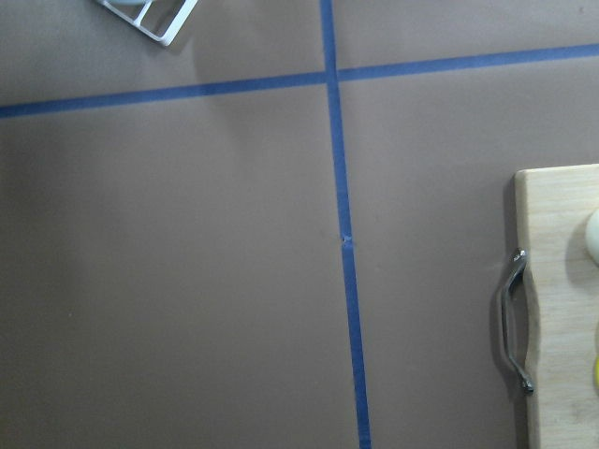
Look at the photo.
What distance separates point (134, 119) from the camera? Tell me briefly.
Answer:
Point (134, 119) lies at roughly 362 mm from the camera.
Are the camera and point (298, 374) separated by more than 200 mm?
Answer:
Yes.
Estimate the camera's range to point (260, 211). Tell me briefly.
Answer:
Point (260, 211) sits 362 mm from the camera.
